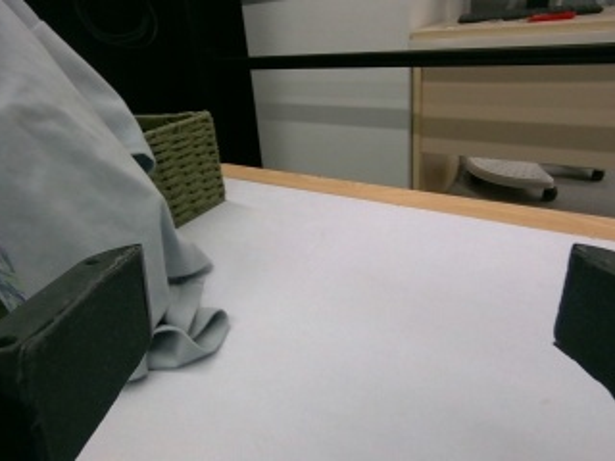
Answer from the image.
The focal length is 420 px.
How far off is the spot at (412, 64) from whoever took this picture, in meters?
~1.153 meters
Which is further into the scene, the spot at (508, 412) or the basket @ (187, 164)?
the basket @ (187, 164)
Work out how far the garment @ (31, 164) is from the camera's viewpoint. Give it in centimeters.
~26.6 centimeters
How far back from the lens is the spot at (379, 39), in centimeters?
~147.2 centimeters
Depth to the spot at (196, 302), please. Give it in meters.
~0.365 meters
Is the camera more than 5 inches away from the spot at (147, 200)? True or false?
true
